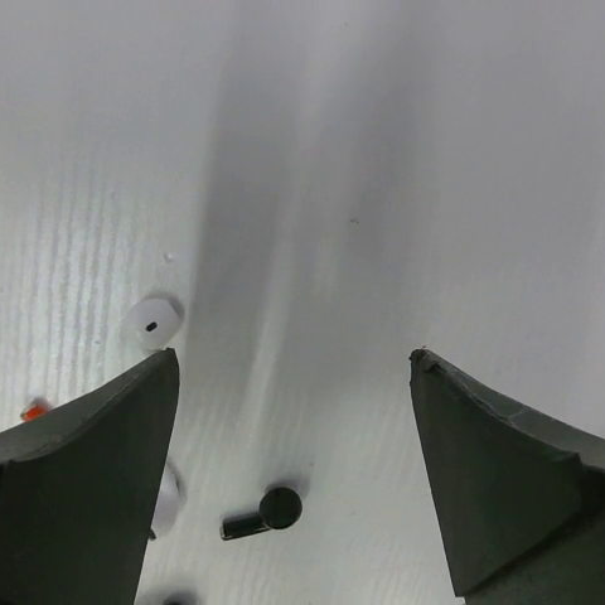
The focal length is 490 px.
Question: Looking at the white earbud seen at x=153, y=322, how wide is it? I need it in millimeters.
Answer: 16 mm.

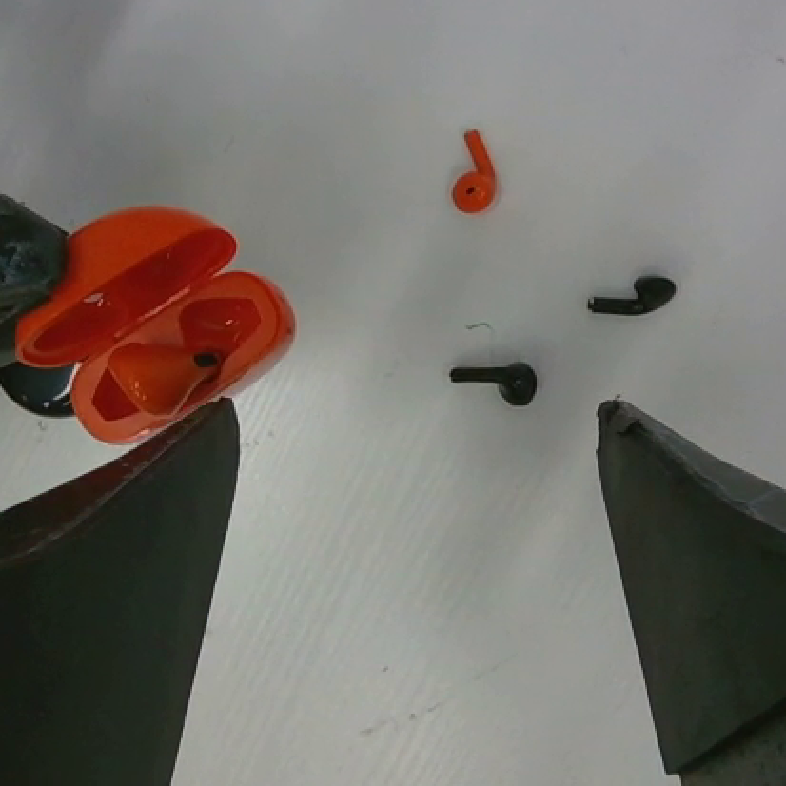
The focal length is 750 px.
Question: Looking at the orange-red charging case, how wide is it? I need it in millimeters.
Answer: 43 mm.

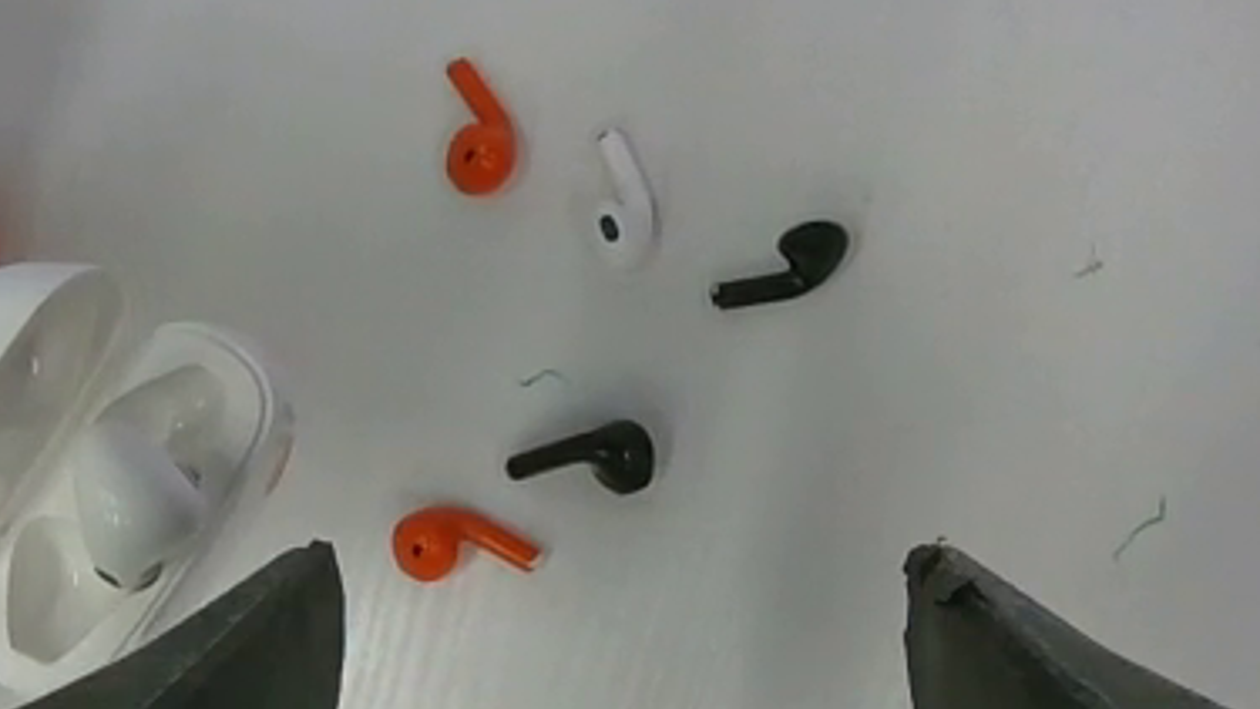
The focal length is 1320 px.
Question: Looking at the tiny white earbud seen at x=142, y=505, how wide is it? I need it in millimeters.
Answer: 15 mm.

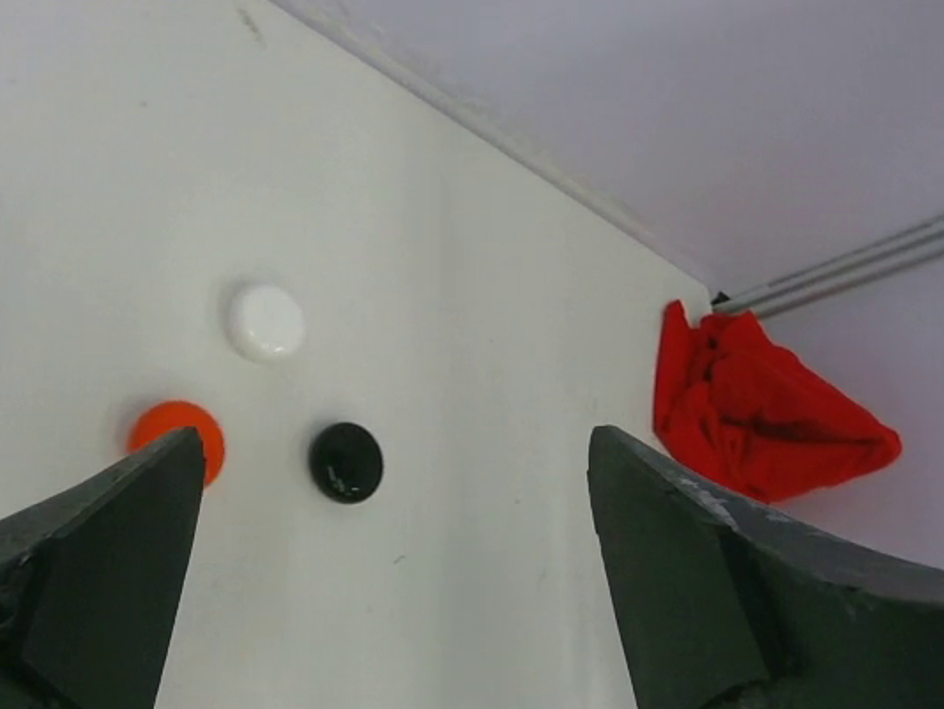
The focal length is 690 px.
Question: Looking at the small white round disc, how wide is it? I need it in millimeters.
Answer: 46 mm.

